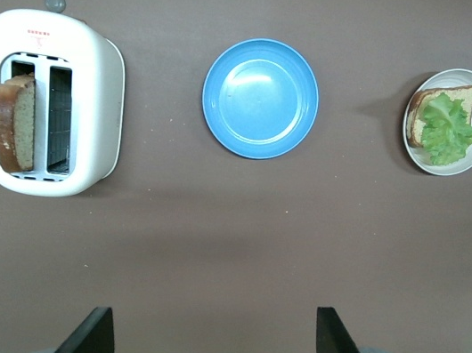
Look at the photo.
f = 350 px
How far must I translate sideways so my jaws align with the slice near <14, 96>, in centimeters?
Left 22.5 centimeters.
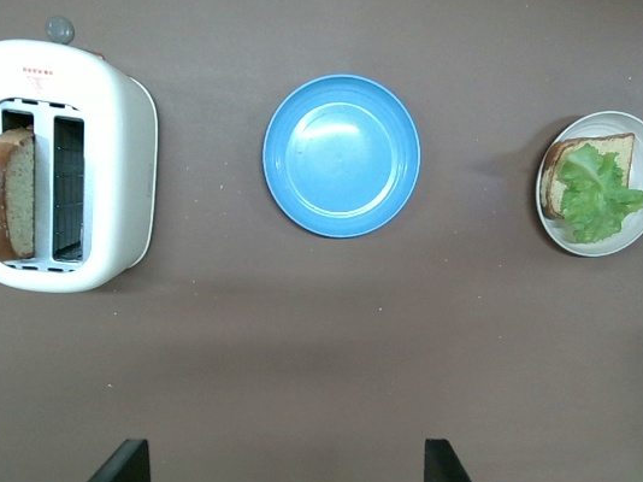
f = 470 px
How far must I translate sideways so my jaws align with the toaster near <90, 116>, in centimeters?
Left 19.1 centimeters.
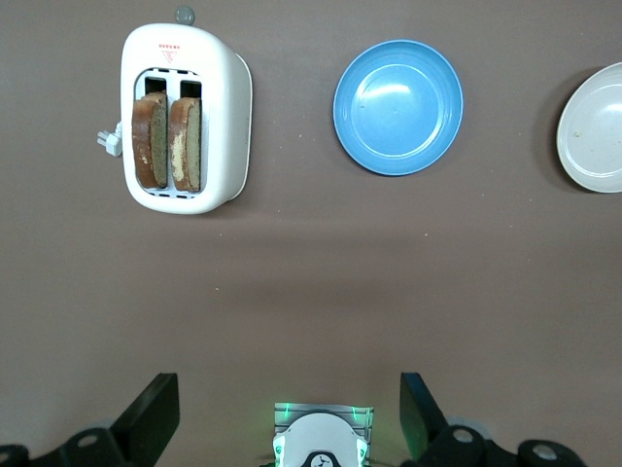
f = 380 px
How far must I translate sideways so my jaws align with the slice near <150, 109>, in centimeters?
Left 16.7 centimeters.
